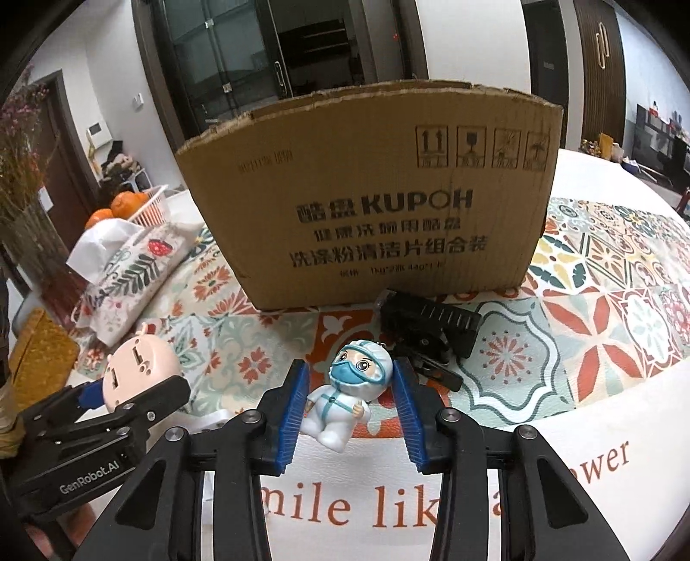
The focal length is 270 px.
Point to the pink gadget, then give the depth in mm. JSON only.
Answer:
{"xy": [138, 367], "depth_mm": 120}

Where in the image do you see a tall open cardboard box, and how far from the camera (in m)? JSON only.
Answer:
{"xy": [371, 207], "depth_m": 0.143}

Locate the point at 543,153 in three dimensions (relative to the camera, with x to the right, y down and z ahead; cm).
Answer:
(10.8, -8.0, 10.3)

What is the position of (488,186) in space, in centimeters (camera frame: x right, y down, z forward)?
(7.9, -6.2, 12.5)

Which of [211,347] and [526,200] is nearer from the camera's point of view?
[526,200]

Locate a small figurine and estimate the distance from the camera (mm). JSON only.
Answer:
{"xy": [345, 397], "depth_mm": 108}

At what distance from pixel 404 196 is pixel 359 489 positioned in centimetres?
16.4

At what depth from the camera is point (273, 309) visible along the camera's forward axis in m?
0.219

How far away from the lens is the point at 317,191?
0.449ft

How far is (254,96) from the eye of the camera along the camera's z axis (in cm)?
112.1

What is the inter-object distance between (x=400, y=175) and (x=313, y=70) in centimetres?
347.9

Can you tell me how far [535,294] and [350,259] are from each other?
157 mm

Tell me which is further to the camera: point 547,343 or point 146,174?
point 146,174

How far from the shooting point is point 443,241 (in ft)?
0.520

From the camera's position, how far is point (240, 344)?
0.205m

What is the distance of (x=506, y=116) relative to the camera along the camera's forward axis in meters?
0.093

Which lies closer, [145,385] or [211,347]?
[145,385]

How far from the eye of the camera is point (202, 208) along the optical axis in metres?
0.144

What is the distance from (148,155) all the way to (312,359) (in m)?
1.975

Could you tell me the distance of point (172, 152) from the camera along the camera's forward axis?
1.245m
